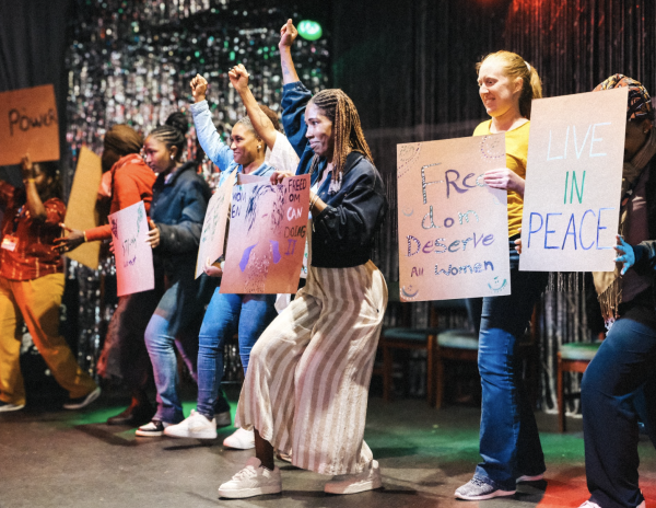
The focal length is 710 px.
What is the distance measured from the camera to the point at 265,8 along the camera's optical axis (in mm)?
5270

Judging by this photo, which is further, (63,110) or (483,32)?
(63,110)

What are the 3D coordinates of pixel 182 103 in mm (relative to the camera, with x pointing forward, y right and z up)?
(5238, -1072, 1104)

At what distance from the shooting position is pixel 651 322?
2025 mm

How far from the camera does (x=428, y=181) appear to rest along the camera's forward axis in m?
2.38

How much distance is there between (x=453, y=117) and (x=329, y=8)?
4.67 feet

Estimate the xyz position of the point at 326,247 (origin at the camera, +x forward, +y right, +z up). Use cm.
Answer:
(240, -1, 2)

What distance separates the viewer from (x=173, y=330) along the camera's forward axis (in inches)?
137

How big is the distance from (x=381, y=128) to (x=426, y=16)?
782 millimetres

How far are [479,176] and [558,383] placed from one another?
1.89m

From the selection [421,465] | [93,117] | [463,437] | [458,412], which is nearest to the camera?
[421,465]

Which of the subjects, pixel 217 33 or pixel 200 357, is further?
pixel 217 33

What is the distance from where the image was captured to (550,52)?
158 inches

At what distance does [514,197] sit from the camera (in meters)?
2.41

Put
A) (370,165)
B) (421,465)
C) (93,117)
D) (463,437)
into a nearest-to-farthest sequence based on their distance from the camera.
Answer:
(370,165) → (421,465) → (463,437) → (93,117)

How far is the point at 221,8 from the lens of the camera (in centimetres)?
526

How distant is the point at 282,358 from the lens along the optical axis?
2.39 m

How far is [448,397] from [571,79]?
215 cm

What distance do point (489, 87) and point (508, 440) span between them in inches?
46.5

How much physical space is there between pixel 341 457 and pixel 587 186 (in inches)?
45.7

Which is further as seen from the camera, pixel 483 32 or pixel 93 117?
pixel 93 117

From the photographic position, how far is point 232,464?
9.61 ft

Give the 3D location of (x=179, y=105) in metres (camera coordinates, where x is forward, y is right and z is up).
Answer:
(5.23, -1.09, 1.09)
